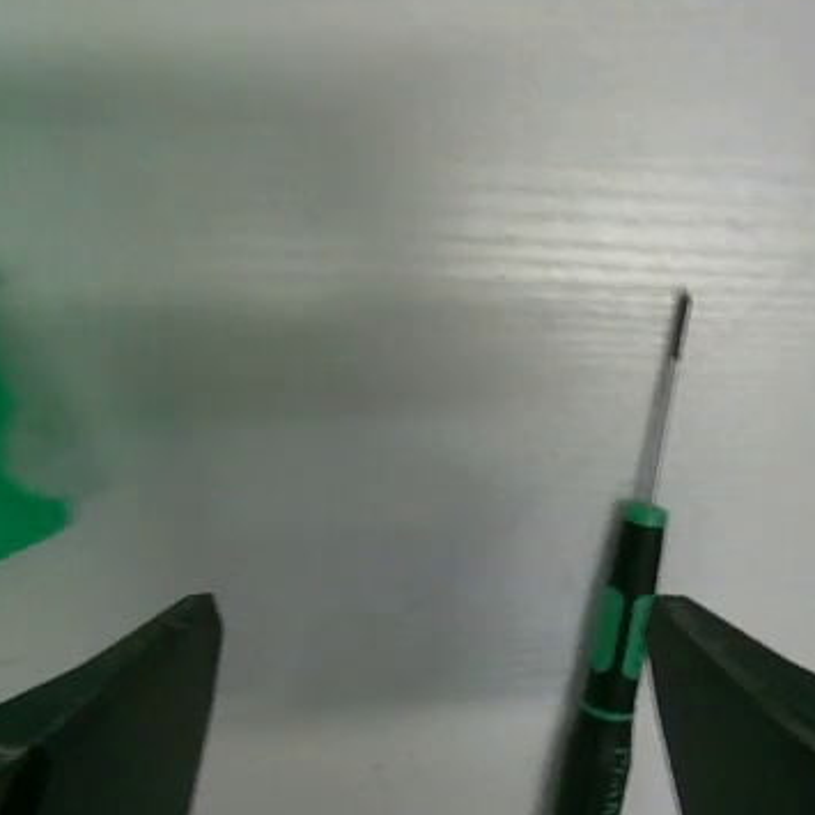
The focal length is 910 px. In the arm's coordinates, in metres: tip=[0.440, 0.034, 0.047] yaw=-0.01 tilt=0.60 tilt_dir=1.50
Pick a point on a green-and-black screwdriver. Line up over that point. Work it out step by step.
Green-and-black screwdriver: pixel (611, 696)
Where the gripper would land: (422, 503)
Error right in the picture ~ 0.044 m
Error up in the picture ~ -0.047 m
Picture right, in the arm's axes = (cos(yaw), sin(yaw)) = (cos(-0.01), sin(-0.01)) = (1.000, -0.010)
Picture up, in the arm's axes = (-sin(yaw), cos(yaw)) = (0.010, 1.000)
Move = error right * picture right + error up * picture up = 0.044 * (1.000, -0.010) + (-0.047) * (0.010, 1.000) = (0.044, -0.047) m
Goal = tip + move = (0.440, 0.034) + (0.044, -0.047) = (0.484, -0.013) m
Length of the move = sqrt(0.044**2 + (-0.047)**2) = 0.064 m
Lined up already (within 0.02 m)? 0.064 >= 0.02, so no
